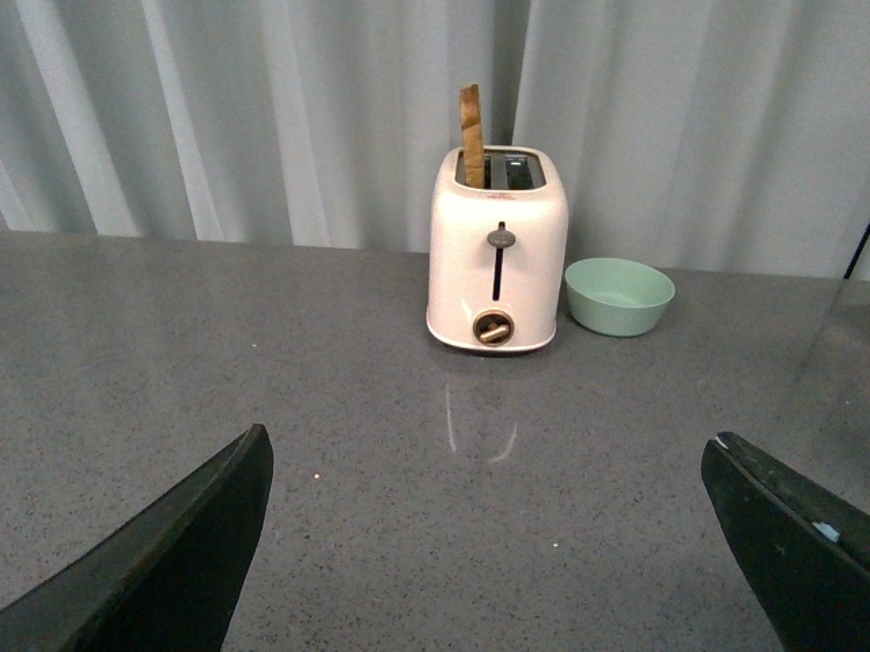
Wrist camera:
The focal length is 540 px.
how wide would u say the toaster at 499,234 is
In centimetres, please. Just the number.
13
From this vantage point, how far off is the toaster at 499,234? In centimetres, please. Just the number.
46
